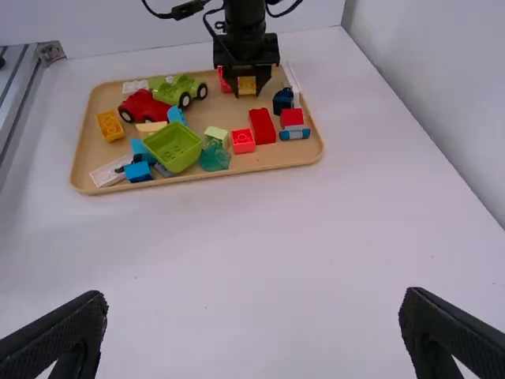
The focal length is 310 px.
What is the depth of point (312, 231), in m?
0.401
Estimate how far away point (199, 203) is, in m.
0.430
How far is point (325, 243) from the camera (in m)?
0.391
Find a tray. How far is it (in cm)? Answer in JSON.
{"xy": [222, 110], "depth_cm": 54.3}
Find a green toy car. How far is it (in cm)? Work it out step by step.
Position in the image: (177, 90)
Opposite edges: (150, 79), (203, 99)
Size in the image = √((203 - 150)² + (99 - 79)²) = 57 px
Physical size ≈ 9.7 cm
Distance from the camera = focal length × physical size / size in the image = 310 × 9.7 / 57 = 52.8 cm
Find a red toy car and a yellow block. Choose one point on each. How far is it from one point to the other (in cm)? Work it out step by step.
Red toy car: pixel (139, 108), depth ≈ 50.6 cm
Yellow block: pixel (109, 124), depth ≈ 49.4 cm
Difference in the image plane ≈ 5.2 cm
Depth difference = 50.6 - 49.4 = 1.2 cm
Total distance = √(difference in the image plane² + depth difference²) = √(5.2² + 1.2²) = 5.3 cm
